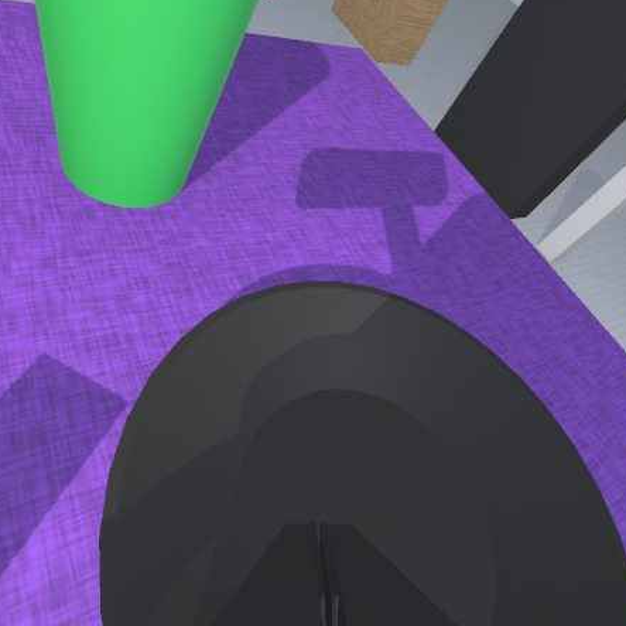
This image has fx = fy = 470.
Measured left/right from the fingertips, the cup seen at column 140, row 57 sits 50 mm left.
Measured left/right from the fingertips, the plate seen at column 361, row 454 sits 18 mm right.
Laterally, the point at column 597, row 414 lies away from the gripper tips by 136 mm right.
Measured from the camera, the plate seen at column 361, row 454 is 158 mm away.
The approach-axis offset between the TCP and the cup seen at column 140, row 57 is 33 mm.
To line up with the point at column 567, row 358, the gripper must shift right.
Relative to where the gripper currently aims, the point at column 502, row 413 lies 73 mm right and 12 mm up.
